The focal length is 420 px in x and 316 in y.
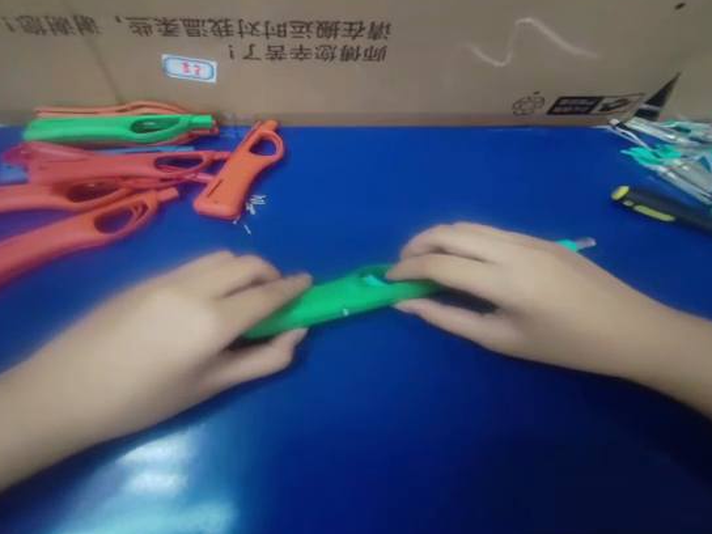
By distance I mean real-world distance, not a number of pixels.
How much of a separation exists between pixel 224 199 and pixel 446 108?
244 mm

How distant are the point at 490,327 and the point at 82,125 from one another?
0.360m

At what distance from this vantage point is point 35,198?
0.284m

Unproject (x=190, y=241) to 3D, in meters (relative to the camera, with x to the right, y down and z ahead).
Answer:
(-0.121, -0.025, 0.297)

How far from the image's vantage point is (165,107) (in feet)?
1.101

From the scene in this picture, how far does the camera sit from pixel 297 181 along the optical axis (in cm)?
34.1

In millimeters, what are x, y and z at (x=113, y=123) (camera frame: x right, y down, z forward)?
(-203, -157, 311)

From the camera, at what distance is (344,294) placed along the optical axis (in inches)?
10.32

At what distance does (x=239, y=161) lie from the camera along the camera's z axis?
0.329m

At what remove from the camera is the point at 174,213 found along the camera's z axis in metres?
0.302

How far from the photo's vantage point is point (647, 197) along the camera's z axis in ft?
1.162

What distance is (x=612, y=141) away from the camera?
0.422 m

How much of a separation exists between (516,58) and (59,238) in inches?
15.84

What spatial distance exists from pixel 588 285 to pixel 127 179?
1.047ft

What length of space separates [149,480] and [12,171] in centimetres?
29.3

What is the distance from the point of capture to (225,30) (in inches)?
10.67

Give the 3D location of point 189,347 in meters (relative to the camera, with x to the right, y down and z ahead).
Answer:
(-0.072, 0.044, 0.186)

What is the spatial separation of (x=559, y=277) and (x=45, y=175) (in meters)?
0.338
